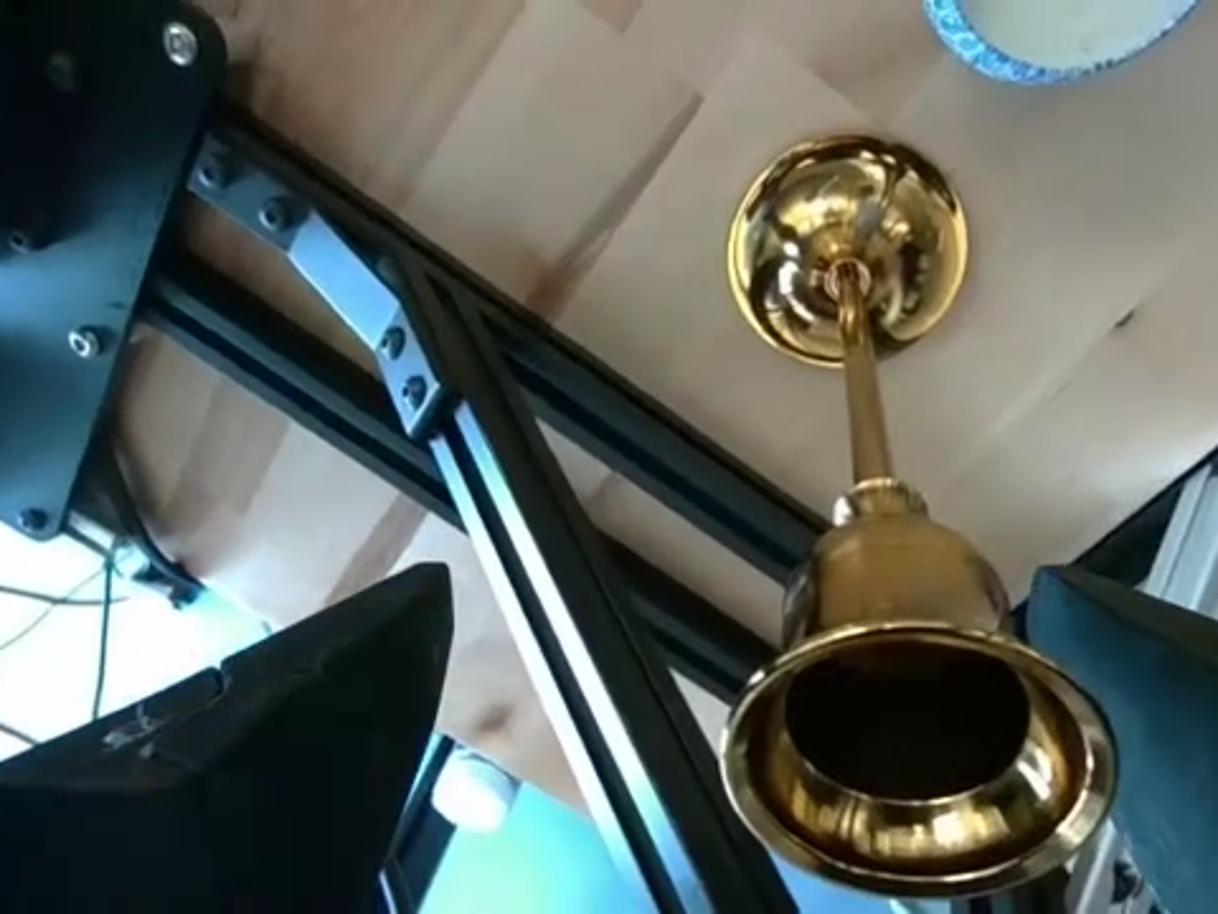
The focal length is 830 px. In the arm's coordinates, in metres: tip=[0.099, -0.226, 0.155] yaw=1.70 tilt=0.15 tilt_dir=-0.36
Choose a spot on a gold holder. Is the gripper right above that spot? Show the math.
Gold holder: pixel (919, 750)
Going straight down, the gripper lands at: (738, 608)
Offset right in the picture ~ 0.018 m
Offset up in the picture ~ 0.005 m (measured in the arm's xy plane; from this camera angle, the point appears below the landing spot)
Picture right, in the arm's axes = (cos(yaw), sin(yaw)) = (cos(1.70), sin(1.70)) = (-0.129, 0.992)
Picture up, in the arm's axes = (-sin(yaw), cos(yaw)) = (-0.992, -0.129)
Move = offset right * picture right + offset up * picture up = 0.018 * (-0.129, 0.992) + 0.005 * (-0.992, -0.129) = (-0.007, 0.017) m
Goal = tip + move = (0.099, -0.226) + (-0.007, 0.017) = (0.092, -0.209) m
Length of the move = sqrt((-0.007)**2 + 0.017**2) = 0.018 m
Lined up (within 0.02 m)? 0.018 < 0.02, so yes
